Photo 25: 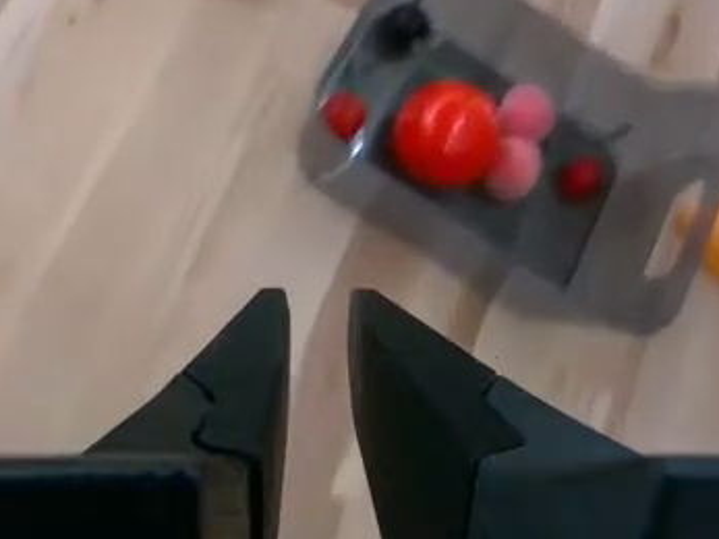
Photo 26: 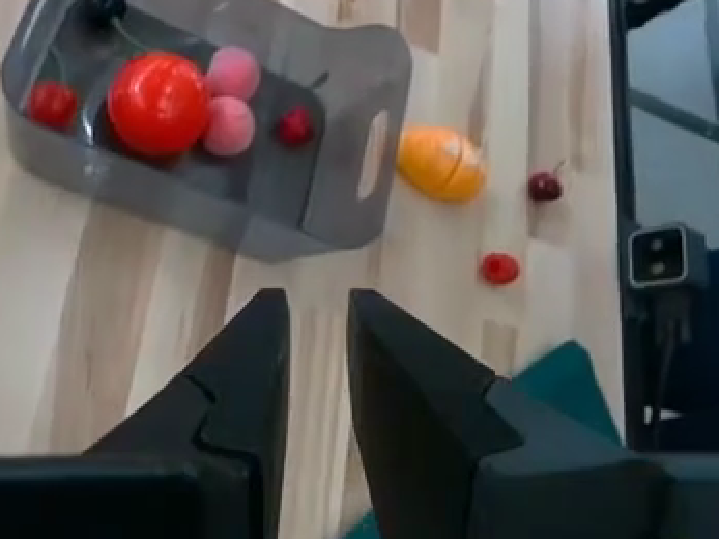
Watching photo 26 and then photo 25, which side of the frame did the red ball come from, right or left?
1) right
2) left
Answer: 2
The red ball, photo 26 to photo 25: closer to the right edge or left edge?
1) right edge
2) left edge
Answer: 1
